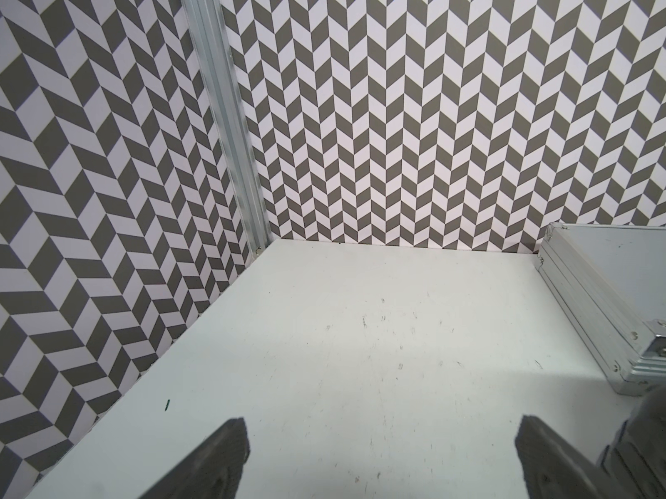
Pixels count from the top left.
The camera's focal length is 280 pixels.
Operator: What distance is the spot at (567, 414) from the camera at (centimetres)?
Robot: Depth: 23.7 cm.
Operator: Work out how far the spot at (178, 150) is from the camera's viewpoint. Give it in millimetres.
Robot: The camera is 408 mm from the spot at (178, 150).
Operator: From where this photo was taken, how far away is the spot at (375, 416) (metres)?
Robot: It's about 0.250 m away.
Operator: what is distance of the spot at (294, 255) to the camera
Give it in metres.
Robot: About 0.502 m.
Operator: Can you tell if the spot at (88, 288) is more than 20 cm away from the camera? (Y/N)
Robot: Y
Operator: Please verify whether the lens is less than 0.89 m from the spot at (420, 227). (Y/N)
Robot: Y
